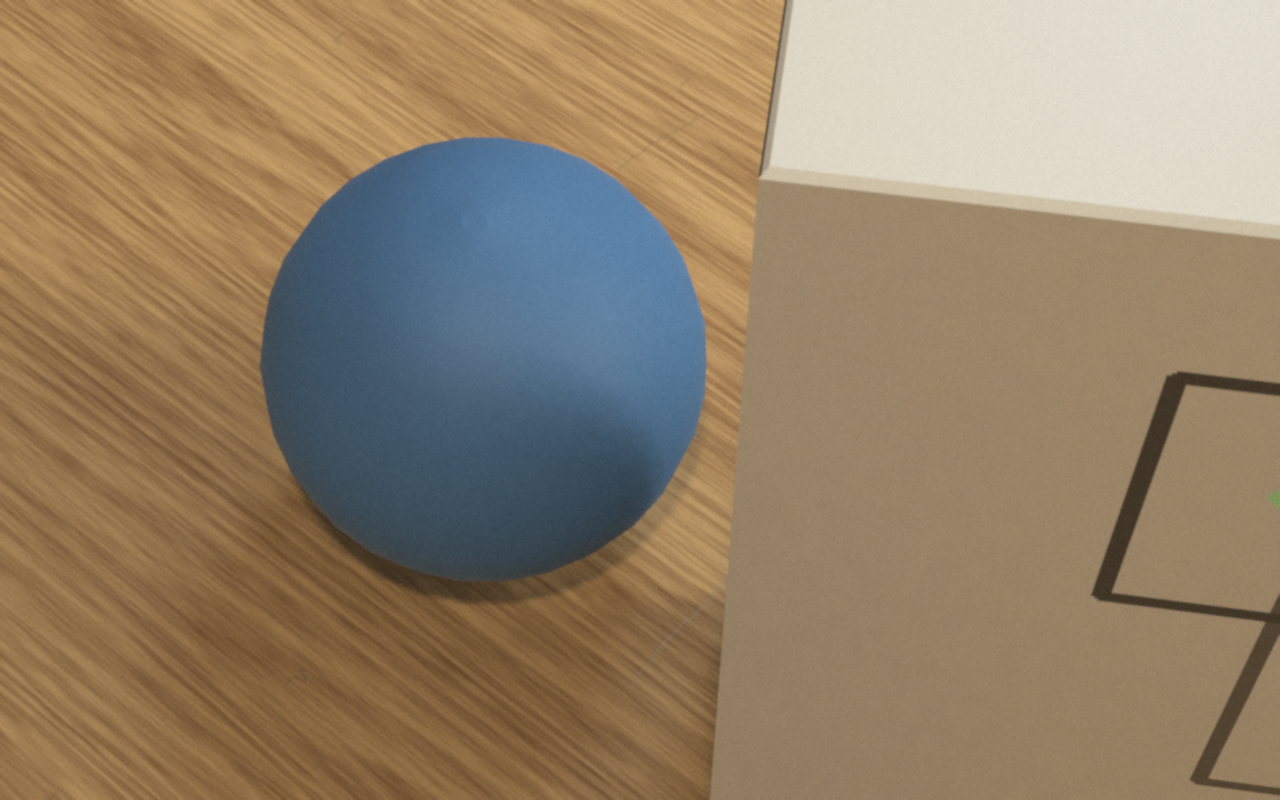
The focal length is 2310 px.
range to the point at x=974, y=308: 7.8 inches.
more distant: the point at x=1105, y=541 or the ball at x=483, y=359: The ball at x=483, y=359.
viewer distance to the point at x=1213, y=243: 7.4 inches.
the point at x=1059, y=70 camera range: 7.7 inches.
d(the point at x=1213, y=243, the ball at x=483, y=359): 5.7 inches.
